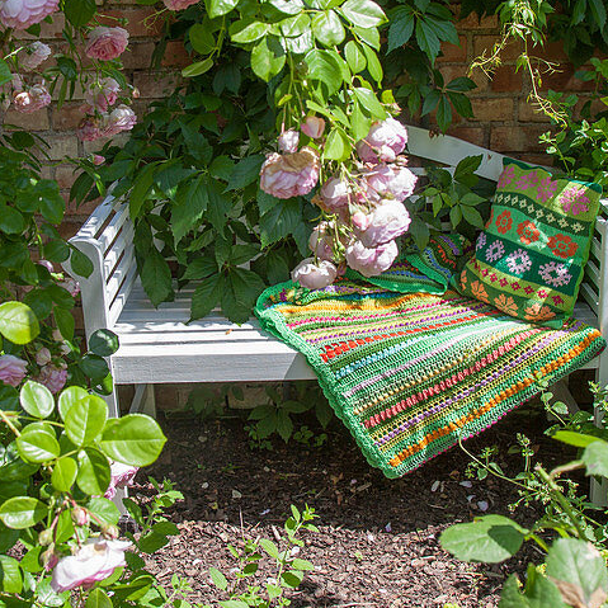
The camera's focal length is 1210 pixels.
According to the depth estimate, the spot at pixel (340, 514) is 2.8 metres from the camera.
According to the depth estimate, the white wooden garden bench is 2.6 metres from the camera.
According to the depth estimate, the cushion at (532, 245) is 2.8 metres from the camera.
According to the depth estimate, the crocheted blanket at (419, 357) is 2.6 metres from the camera.
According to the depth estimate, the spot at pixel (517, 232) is 2.8 metres from the camera.
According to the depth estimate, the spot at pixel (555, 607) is 1.2 metres from the camera.
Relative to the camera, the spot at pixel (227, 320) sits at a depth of 2.8 metres.
